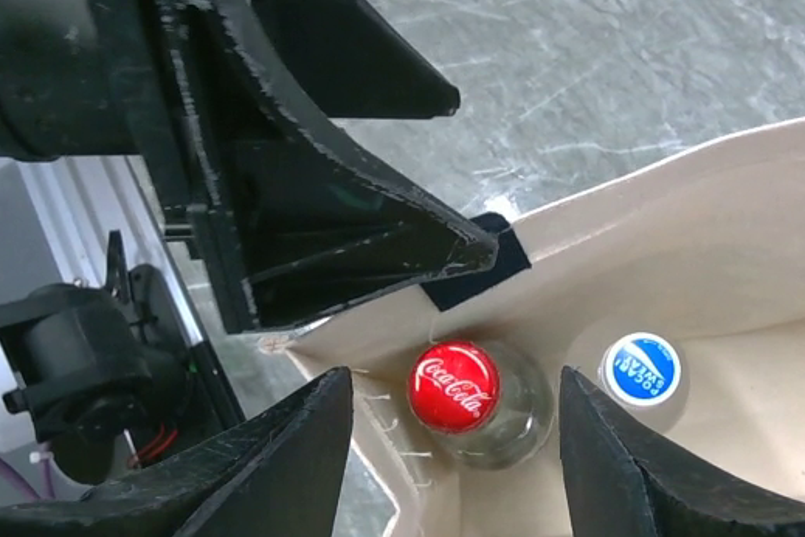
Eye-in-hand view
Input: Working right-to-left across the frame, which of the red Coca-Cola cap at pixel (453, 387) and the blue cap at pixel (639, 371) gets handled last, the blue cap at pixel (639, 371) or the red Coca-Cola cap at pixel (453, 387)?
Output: the red Coca-Cola cap
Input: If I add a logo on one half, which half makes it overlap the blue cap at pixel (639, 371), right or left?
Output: right
